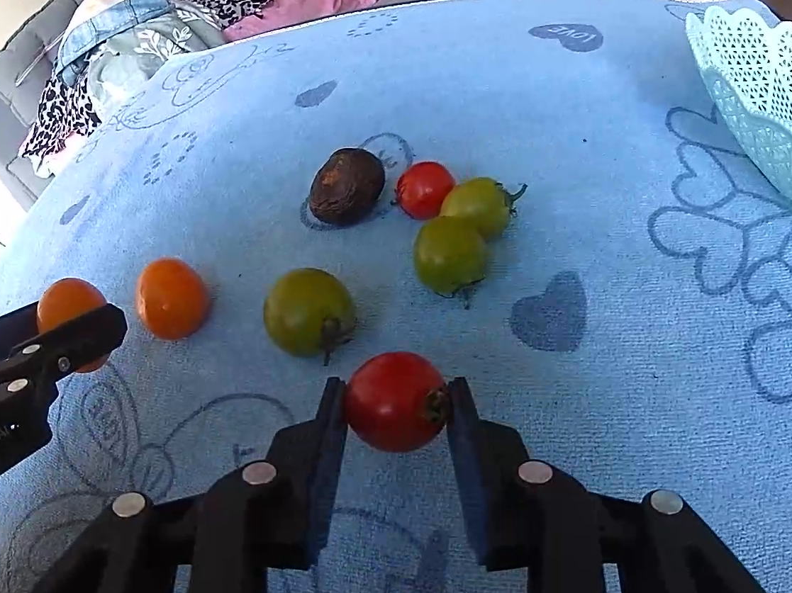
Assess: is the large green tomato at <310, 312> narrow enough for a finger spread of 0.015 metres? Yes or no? No.
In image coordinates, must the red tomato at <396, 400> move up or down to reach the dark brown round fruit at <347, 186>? Up.
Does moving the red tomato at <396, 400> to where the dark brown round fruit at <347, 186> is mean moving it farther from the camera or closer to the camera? Farther.
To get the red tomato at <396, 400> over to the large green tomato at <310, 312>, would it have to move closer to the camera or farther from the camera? Farther.
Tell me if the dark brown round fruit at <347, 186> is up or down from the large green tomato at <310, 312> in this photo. Up.
